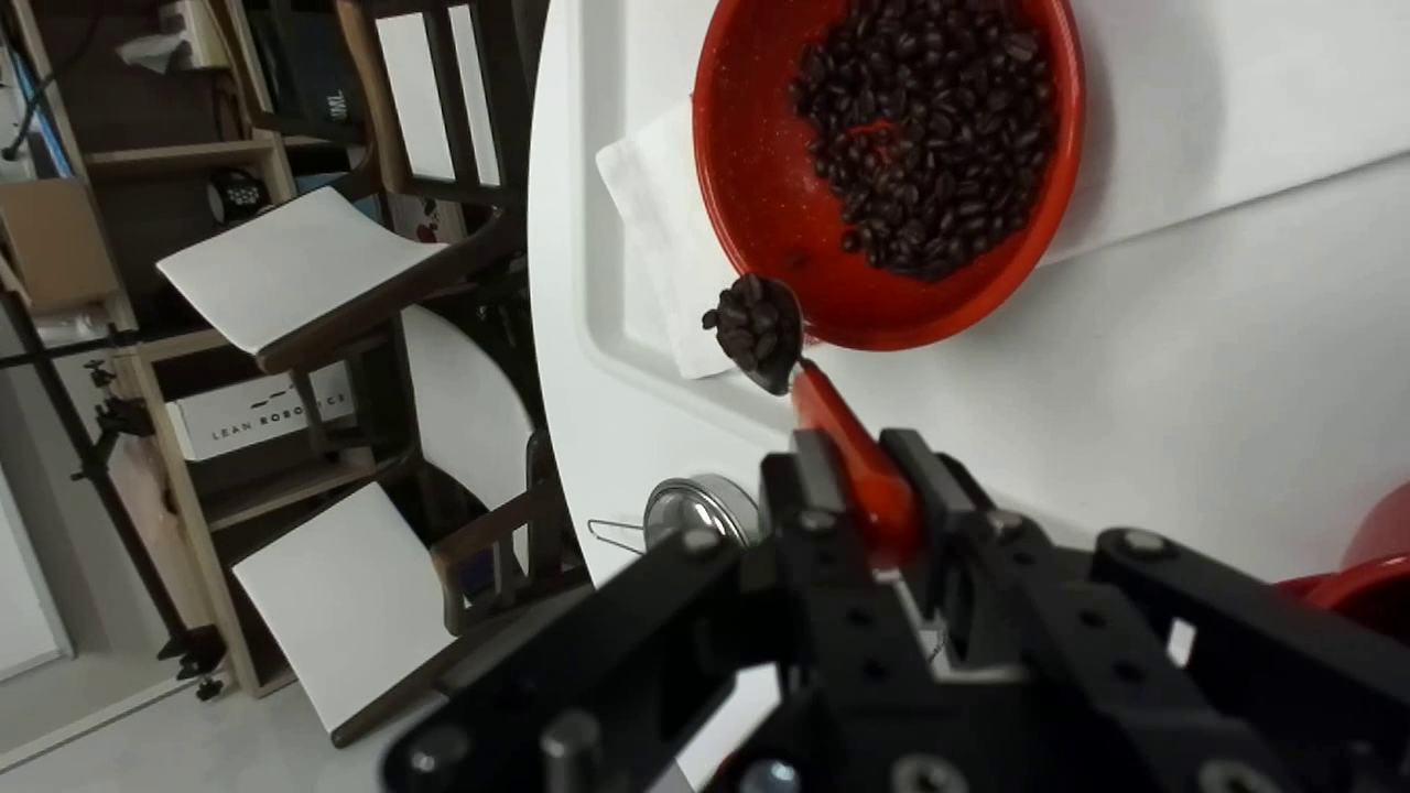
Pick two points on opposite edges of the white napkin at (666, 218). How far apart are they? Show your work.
True size: about 13.8 cm
Edge pixels: (642, 128), (708, 376)
Size in pixels = sqrt((708 - 642)^2 + (376 - 128)^2) = 257 px
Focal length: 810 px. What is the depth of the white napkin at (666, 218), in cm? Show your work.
Depth = focal length * true size / size in pixels = 810 * 13.8 / 257 = 43.5 cm
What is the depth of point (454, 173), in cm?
104.0
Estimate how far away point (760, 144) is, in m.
0.35
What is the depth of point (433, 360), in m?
1.36
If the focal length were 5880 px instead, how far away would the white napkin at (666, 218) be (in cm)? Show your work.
Depth = focal length * true size / size in pixels = 5880 * 13.8 / 257 = 315.7 cm
